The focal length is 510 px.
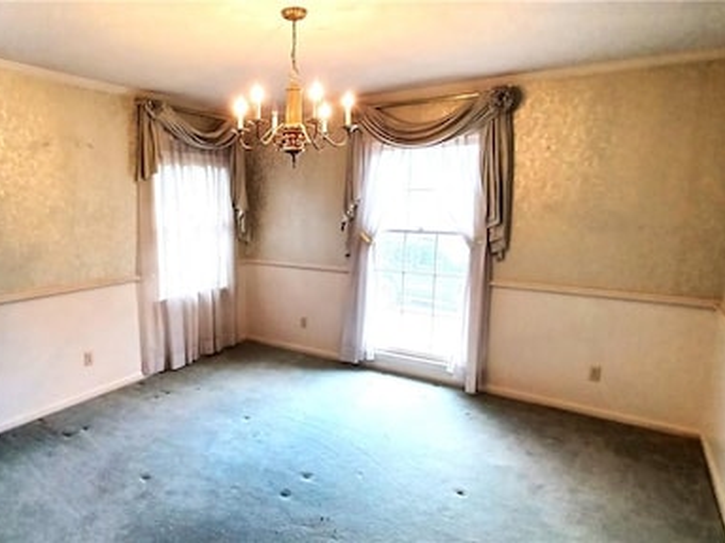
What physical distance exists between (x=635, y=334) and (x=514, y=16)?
87.6 inches

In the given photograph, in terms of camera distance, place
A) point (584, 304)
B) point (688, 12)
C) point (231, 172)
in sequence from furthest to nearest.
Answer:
point (231, 172) → point (584, 304) → point (688, 12)

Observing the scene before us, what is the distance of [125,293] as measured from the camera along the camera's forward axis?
147 inches

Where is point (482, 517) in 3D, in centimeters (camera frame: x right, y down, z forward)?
(54, 115, 251)

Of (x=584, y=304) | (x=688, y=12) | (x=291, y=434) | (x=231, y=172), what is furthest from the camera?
(x=231, y=172)

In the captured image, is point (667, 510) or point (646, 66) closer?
point (667, 510)

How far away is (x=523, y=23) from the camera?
261cm

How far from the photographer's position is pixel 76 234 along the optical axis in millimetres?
3296

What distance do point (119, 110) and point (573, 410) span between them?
3.90 metres

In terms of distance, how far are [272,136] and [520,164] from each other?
2.11m

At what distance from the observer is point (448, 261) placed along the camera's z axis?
13.8 feet

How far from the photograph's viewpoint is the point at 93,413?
3237 millimetres

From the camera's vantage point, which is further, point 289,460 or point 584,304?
point 584,304

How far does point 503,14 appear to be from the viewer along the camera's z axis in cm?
245

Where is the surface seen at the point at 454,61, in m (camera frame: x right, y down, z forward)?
(0.53, -1.28, 3.25)

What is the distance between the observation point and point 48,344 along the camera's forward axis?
317 cm

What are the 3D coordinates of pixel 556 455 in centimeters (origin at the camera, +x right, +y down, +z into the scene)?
(108, 106, 318)

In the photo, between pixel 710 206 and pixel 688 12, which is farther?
pixel 710 206

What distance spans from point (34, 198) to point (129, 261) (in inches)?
35.5

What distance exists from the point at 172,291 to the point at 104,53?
2033 mm

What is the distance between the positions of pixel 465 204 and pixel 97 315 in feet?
9.46

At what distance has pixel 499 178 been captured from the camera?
12.5 ft

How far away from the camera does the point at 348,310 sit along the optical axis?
4.49 meters
